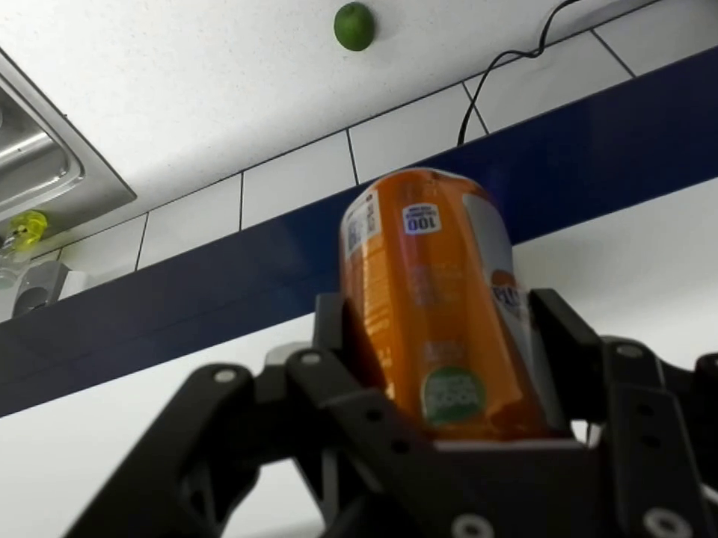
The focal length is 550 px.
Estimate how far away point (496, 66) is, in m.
0.87
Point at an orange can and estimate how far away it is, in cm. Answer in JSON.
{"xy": [449, 342], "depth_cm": 13.2}
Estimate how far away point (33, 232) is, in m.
0.98
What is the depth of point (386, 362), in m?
0.14
